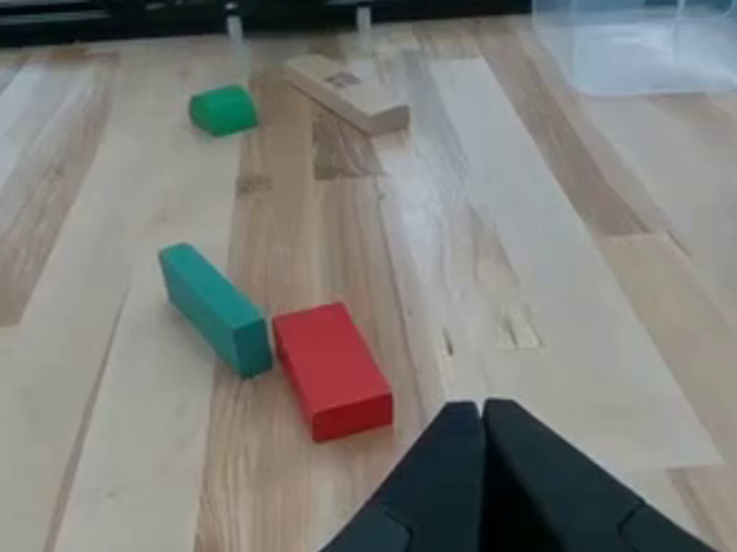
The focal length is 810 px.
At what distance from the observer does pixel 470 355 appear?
321mm

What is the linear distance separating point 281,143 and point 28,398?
240mm

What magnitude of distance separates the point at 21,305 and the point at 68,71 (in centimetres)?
32.6

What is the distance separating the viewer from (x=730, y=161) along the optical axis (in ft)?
1.48

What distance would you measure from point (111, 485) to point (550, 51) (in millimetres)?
476

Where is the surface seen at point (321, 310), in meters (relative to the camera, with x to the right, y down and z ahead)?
(-0.019, 0.014, 0.327)

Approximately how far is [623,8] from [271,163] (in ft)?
0.80

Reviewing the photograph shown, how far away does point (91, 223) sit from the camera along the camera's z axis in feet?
1.40

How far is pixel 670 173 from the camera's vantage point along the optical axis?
445mm

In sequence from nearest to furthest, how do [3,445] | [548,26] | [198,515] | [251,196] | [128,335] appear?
[198,515] < [3,445] < [128,335] < [251,196] < [548,26]

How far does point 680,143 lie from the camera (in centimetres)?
47.4

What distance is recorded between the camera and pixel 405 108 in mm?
507

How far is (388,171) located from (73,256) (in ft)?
0.57

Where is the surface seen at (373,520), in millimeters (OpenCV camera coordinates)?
(1, 22, 70)

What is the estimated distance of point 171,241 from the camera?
1.336ft

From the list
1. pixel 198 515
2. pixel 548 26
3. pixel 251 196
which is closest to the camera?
pixel 198 515

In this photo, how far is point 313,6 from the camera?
0.68m

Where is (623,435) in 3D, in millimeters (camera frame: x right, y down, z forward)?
(91, 57, 280)

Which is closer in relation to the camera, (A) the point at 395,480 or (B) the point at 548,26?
(A) the point at 395,480

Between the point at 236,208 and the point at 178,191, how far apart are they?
4.4 cm

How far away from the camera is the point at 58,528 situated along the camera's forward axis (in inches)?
10.19

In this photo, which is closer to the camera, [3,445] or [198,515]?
[198,515]

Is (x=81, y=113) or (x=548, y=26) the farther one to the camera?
(x=548, y=26)
